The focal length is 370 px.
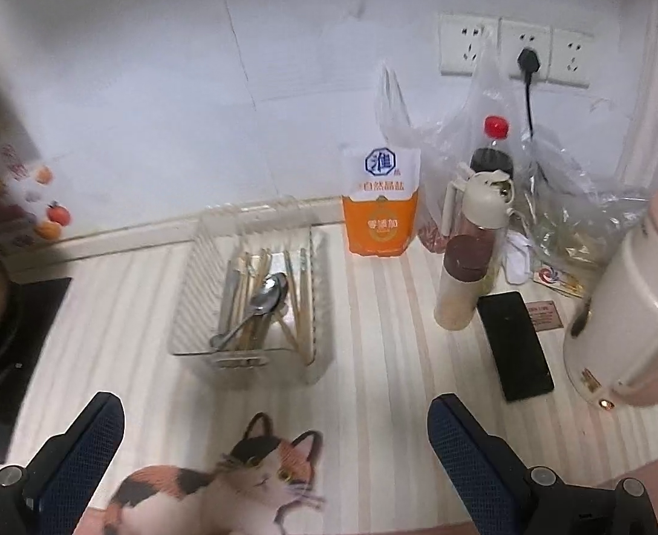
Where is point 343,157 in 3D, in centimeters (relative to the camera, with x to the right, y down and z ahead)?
(2.0, -14.0, 46.2)

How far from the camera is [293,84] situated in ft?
1.507

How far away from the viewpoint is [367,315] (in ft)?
1.651

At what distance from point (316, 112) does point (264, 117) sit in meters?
0.073

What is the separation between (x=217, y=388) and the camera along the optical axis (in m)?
0.446

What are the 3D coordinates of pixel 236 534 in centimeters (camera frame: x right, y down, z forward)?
(-9.0, 28.7, 31.9)

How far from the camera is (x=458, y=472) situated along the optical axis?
90 mm

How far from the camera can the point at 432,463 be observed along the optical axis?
36.0cm

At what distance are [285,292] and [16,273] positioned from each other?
0.675 metres

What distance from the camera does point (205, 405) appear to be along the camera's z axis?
0.431 metres

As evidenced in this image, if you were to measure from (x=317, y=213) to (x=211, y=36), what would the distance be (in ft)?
1.080

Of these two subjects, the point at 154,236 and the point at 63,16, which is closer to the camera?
the point at 63,16

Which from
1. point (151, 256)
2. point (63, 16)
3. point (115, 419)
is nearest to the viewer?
point (115, 419)

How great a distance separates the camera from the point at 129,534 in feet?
1.015

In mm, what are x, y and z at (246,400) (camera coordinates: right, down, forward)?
(-99, 164, 433)

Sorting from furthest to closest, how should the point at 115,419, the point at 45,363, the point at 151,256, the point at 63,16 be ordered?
the point at 151,256 → the point at 45,363 → the point at 63,16 → the point at 115,419

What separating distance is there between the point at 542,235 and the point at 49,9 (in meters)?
0.780

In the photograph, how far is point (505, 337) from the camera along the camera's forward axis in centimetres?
44.9

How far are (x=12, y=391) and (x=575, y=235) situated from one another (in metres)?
0.919

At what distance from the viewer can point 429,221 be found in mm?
557

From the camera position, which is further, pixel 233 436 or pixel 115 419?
pixel 233 436

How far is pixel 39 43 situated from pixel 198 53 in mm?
250

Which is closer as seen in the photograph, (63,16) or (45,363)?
(63,16)
